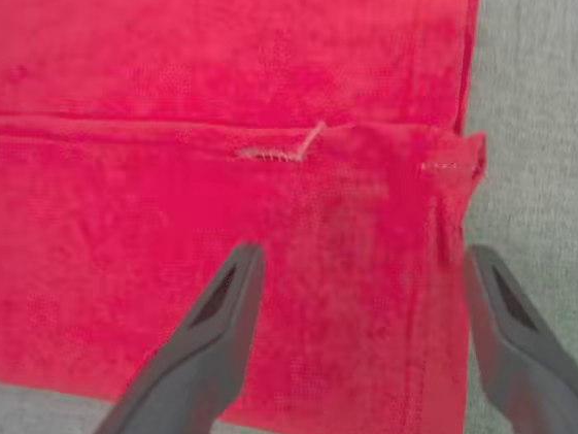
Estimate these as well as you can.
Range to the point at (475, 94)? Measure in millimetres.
about 168 millimeters
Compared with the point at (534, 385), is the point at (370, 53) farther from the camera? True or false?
true
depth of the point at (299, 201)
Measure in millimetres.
about 161 millimeters
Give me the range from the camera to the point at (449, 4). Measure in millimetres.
about 172 millimeters
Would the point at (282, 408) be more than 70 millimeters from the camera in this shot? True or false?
true
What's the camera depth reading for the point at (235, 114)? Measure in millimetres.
about 176 millimeters
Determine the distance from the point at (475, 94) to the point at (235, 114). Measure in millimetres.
about 83 millimeters
